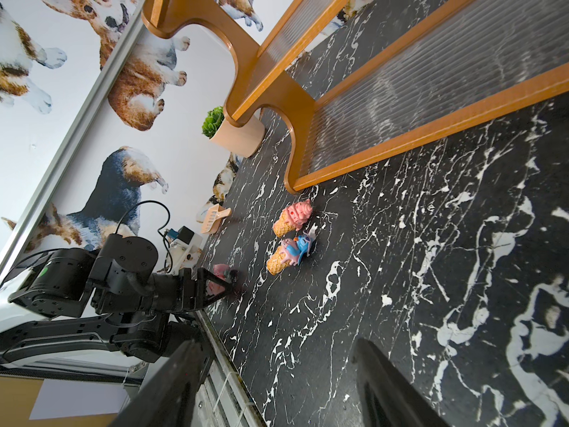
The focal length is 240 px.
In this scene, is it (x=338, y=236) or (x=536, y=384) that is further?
(x=338, y=236)

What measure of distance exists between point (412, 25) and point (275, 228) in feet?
1.168

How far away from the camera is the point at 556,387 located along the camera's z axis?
0.455 ft

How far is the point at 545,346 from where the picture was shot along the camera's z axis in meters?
0.148

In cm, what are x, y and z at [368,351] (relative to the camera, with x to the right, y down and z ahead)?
(2.9, 4.5, 8.3)

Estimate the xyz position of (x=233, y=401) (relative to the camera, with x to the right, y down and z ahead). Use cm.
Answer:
(-7.6, 25.8, 34.5)

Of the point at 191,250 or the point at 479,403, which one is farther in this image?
the point at 191,250

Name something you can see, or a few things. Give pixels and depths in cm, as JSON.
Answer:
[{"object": "shelves", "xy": [463, 114], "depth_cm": 22.3}]

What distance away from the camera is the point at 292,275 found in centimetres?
35.7

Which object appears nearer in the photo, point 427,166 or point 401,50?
point 427,166

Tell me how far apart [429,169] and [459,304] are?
0.421ft

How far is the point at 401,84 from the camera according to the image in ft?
1.093

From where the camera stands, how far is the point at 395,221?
260 millimetres

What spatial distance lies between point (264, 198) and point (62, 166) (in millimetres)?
520

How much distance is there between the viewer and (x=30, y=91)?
21.88 inches

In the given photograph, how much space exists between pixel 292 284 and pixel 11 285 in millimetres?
380

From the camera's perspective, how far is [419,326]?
203mm

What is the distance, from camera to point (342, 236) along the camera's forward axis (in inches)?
12.25
